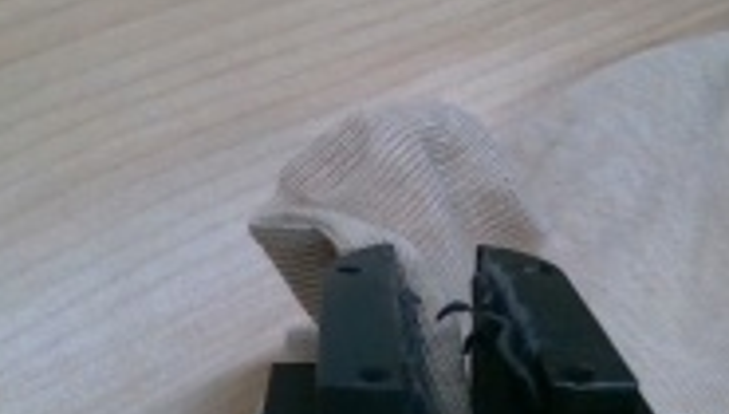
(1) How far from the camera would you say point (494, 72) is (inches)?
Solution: 8.3
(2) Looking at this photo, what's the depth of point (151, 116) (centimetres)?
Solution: 18.1
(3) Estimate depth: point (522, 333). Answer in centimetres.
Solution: 8.8
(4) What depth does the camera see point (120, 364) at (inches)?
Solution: 6.2
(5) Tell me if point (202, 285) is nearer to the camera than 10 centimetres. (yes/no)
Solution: No.
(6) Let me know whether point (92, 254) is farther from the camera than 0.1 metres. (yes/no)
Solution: Yes.
